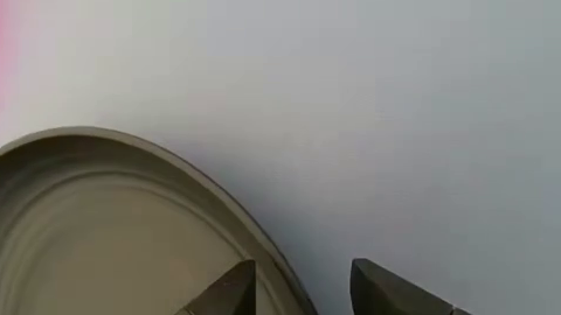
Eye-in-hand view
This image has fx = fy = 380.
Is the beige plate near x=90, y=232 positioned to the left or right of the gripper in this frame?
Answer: Hmm, left.
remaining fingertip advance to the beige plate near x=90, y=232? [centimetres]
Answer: 3.8cm.
